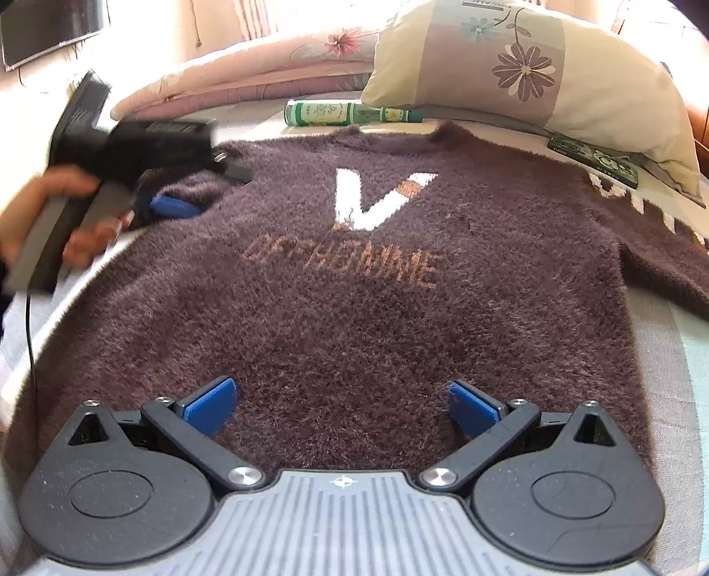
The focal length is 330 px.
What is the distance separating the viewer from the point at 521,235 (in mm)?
221

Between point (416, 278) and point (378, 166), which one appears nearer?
point (416, 278)

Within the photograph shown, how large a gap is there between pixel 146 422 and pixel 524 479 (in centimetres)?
9.2

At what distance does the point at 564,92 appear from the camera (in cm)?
34.6

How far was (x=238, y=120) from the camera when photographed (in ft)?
2.074

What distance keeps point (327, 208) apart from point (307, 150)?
0.554ft

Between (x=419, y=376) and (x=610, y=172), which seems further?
(x=610, y=172)

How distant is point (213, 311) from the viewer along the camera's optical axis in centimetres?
20.4

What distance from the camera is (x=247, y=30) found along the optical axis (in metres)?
1.800

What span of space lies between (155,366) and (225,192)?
22.2 cm

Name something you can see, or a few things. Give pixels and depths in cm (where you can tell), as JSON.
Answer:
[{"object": "green glass bottle", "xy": [350, 113]}, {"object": "pink quilt", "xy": [248, 75], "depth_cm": 73.7}, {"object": "flowered pillow", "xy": [532, 75], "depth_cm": 35.8}, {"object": "dark brown fuzzy sweater", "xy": [355, 319], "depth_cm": 18.7}, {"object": "flat green packet", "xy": [594, 160], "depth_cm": 34.4}]

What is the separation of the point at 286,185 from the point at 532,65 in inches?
17.12

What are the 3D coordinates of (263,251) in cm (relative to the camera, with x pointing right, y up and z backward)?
(-6.0, 4.1, -24.6)

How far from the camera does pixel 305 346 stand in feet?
0.581

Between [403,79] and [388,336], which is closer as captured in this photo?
[388,336]

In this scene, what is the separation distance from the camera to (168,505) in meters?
0.043

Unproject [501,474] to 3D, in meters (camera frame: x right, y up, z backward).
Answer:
(0.031, -0.033, -0.053)

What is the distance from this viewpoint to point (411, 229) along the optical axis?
239 millimetres
